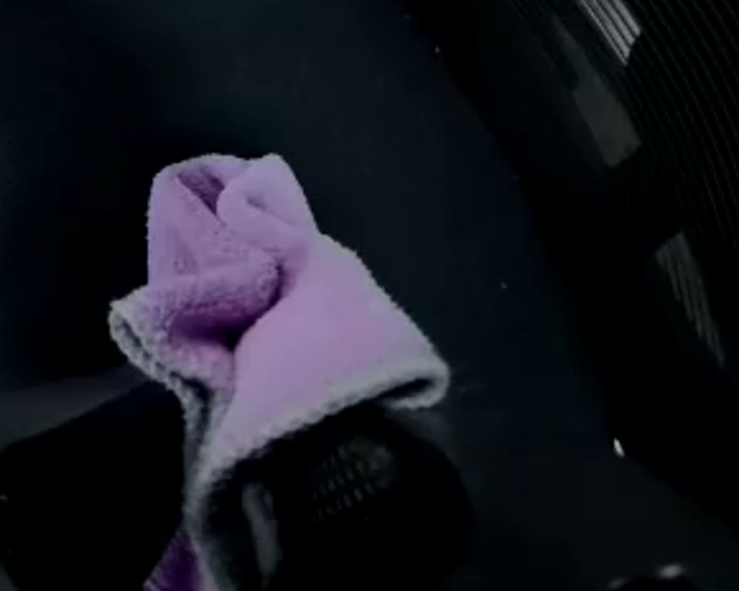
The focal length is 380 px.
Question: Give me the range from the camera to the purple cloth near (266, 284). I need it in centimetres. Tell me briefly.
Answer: From the viewpoint of this photo, the purple cloth near (266, 284) is 10 centimetres away.

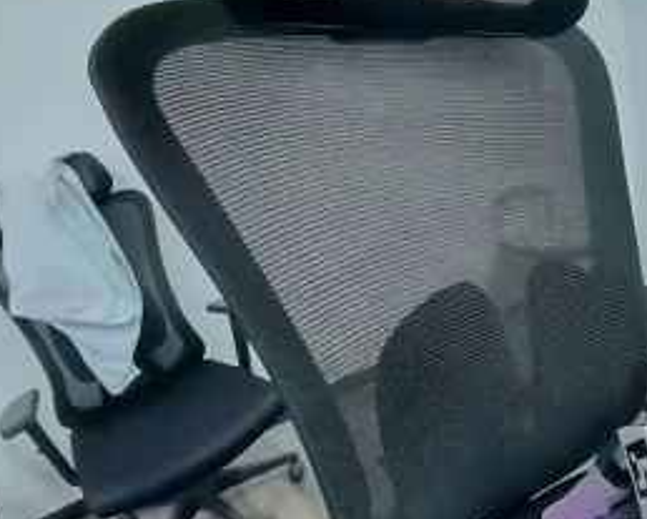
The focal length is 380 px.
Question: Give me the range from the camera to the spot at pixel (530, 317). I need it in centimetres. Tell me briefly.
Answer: From the viewpoint of this photo, the spot at pixel (530, 317) is 33 centimetres away.

